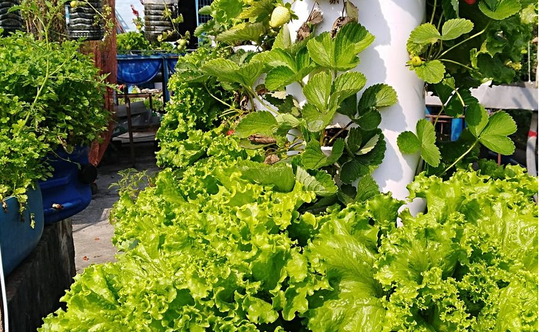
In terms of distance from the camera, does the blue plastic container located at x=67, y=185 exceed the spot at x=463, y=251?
Yes.
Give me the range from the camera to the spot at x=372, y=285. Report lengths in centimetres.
~223 cm.
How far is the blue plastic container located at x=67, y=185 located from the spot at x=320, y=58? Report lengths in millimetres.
~1398 mm.
